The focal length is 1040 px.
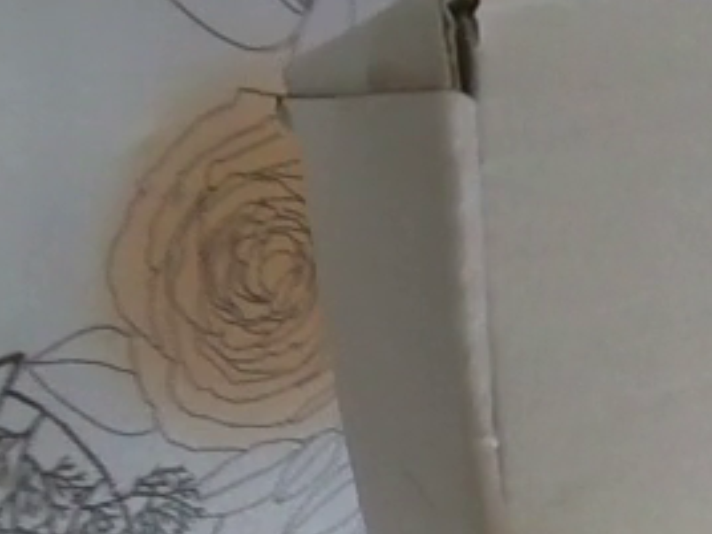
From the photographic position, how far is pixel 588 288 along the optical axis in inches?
3.80

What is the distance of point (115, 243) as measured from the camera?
0.105m

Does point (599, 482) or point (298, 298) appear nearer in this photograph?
point (599, 482)

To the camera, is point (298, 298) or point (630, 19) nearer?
point (630, 19)

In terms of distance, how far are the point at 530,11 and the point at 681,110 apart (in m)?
0.021

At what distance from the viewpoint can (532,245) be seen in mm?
93

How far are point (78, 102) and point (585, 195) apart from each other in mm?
47

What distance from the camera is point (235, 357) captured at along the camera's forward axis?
117 millimetres

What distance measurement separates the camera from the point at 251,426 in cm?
12.1

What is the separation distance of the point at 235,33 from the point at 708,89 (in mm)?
47

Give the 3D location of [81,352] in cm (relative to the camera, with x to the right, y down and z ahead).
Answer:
(-2.6, 0.9, 10.6)

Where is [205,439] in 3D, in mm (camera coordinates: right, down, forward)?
(-16, 19, 117)

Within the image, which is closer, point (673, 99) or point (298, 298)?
point (673, 99)

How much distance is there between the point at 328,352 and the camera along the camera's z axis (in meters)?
0.122

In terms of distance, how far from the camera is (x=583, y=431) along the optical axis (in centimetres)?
9.8

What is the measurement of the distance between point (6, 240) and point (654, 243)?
6.0 centimetres

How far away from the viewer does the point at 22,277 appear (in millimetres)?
100

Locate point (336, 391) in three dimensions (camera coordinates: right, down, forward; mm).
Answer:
(-2, 15, 126)

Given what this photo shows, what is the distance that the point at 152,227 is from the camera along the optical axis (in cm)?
10.7

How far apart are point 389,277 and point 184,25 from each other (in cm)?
3.0

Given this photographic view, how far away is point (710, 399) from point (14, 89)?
2.93 inches
